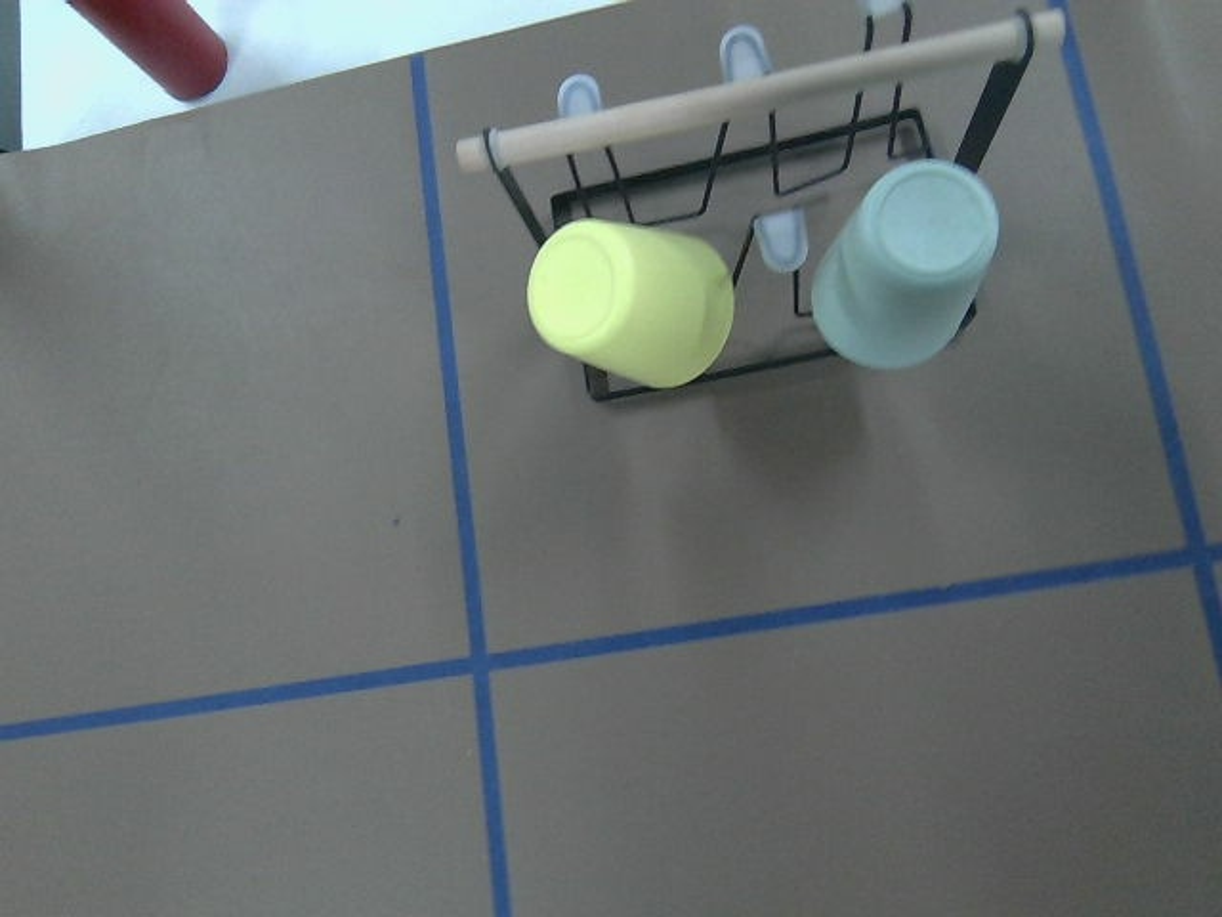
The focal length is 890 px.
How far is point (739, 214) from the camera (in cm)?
52.9
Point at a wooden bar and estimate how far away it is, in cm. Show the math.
Location: (764, 86)
Edges: (459, 160), (1026, 36)
Apparent span = √((1026 - 459)² + (160 - 36)²) = 580 px
Actual span ≈ 23.7 cm
Depth = focal length × actual span / apparent span = 890 × 23.7 / 580 = 36.4 cm
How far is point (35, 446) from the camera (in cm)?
60.3
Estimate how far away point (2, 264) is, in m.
0.62
